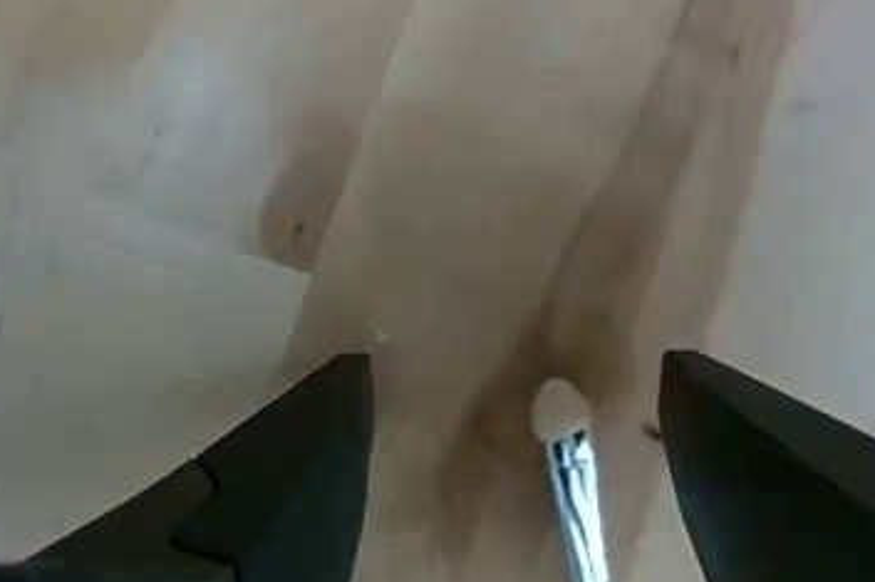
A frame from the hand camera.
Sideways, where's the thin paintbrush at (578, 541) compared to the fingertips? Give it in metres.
For the thin paintbrush at (578, 541): 0.007 m right.
